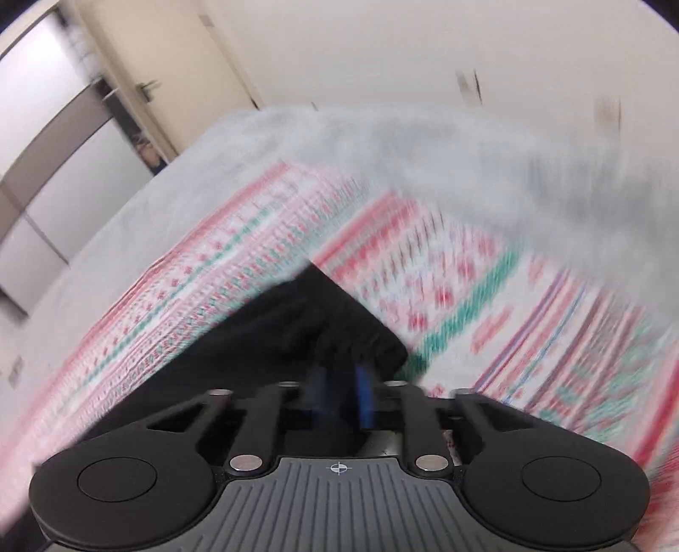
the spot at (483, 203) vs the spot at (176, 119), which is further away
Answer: the spot at (176, 119)
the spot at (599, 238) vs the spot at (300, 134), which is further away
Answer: the spot at (300, 134)
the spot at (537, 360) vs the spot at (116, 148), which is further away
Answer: the spot at (116, 148)
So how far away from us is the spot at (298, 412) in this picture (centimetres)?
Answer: 8.7 centimeters
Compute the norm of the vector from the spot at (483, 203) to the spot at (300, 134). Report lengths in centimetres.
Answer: 36.9 centimeters
